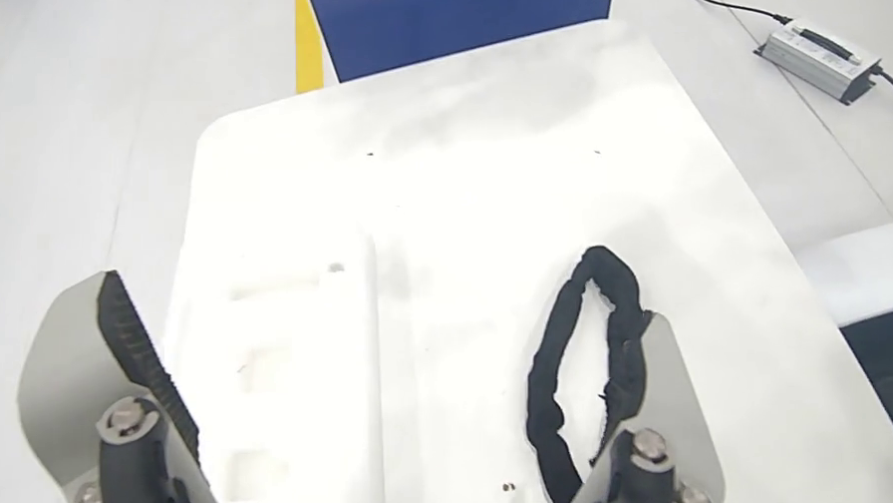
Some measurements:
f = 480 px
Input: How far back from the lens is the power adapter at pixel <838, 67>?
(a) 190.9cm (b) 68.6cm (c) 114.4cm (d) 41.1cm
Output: c
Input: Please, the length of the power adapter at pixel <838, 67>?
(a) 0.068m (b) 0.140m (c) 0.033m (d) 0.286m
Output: d
